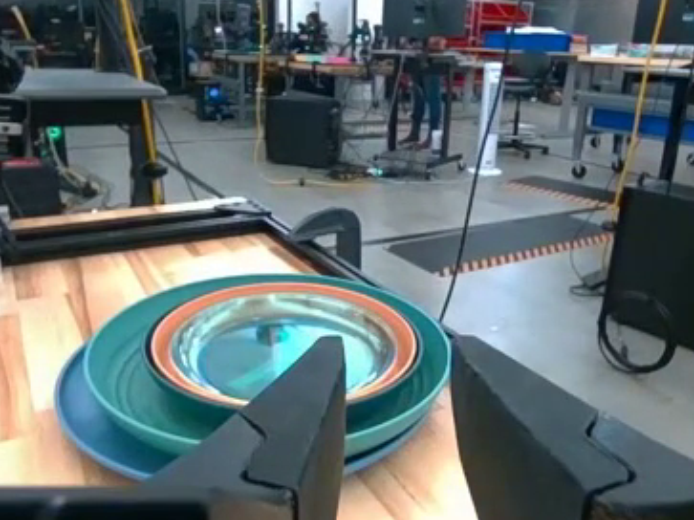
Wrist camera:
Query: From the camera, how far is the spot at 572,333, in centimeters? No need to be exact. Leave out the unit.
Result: 238
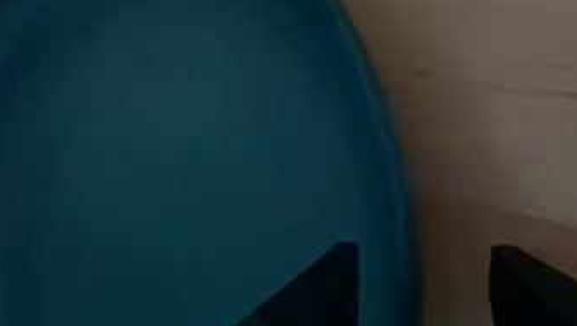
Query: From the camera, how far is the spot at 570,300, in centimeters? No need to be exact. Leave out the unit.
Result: 7
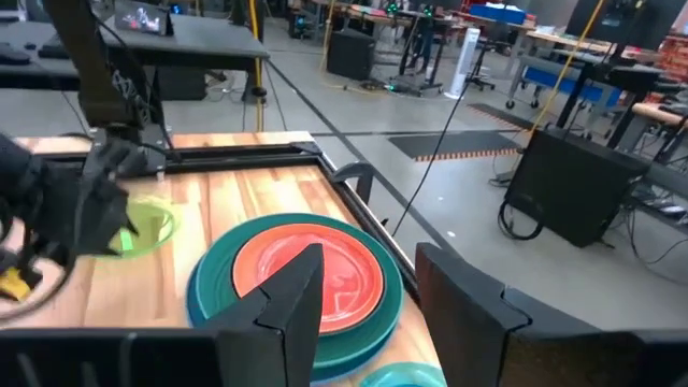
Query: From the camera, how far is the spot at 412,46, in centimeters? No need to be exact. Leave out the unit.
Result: 467
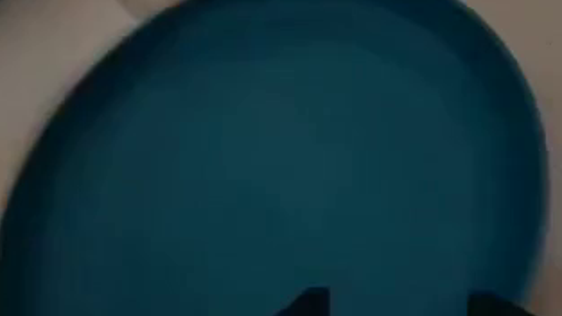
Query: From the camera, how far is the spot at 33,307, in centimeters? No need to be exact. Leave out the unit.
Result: 22
